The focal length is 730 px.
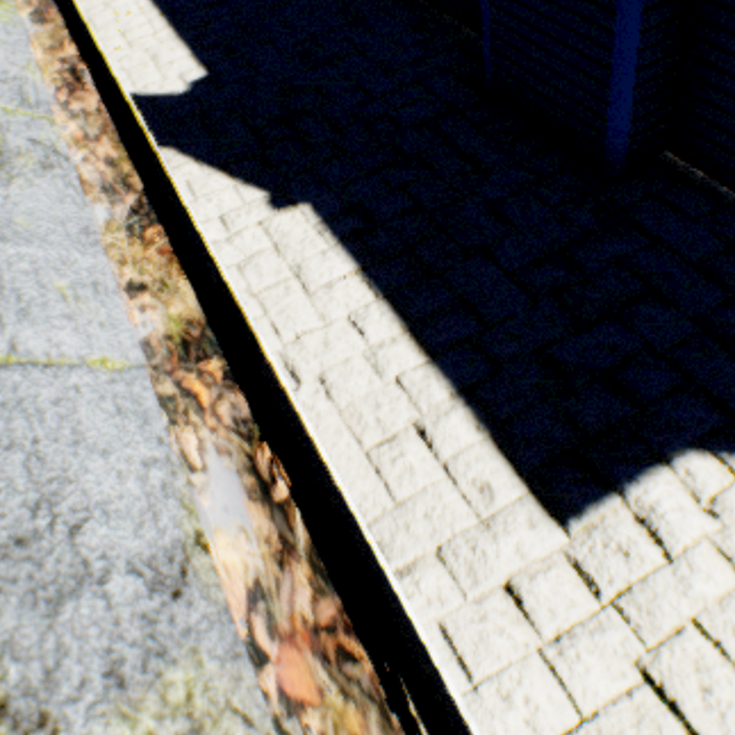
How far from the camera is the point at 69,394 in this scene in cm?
105

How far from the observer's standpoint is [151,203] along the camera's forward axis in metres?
1.79

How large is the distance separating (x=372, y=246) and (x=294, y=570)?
5.34 m

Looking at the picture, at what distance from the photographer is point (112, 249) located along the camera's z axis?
1705mm

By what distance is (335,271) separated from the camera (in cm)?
620

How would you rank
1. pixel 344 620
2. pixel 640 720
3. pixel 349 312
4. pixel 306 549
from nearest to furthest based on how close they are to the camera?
pixel 344 620, pixel 306 549, pixel 640 720, pixel 349 312

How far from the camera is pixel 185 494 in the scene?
102cm

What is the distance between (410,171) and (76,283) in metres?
5.99

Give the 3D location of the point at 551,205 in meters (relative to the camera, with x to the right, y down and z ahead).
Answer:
(1.63, -1.46, 6.30)

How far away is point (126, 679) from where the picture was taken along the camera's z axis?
80 centimetres

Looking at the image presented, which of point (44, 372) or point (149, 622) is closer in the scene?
point (149, 622)

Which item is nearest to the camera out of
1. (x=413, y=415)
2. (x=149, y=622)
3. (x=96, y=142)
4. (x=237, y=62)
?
(x=149, y=622)

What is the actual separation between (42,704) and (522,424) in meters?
4.51

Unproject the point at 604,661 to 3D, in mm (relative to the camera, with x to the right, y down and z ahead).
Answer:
(1232, 1478, 4144)

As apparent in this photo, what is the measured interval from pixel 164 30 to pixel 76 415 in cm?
1029

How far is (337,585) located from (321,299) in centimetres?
499

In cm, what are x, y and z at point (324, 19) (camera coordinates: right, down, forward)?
(-59, -474, 921)

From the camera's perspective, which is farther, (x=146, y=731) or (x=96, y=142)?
(x=96, y=142)

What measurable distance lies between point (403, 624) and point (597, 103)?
6045 mm

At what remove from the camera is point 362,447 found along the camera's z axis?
16.8 feet

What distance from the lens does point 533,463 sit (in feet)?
16.0

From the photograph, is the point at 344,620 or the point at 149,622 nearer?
the point at 149,622

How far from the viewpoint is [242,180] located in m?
7.22
